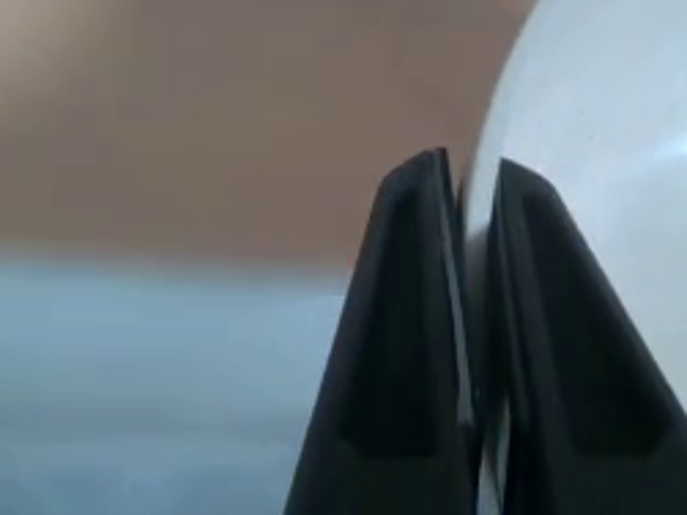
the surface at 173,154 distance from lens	23 cm
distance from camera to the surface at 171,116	23 cm
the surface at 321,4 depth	25 cm
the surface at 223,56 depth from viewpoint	24 cm
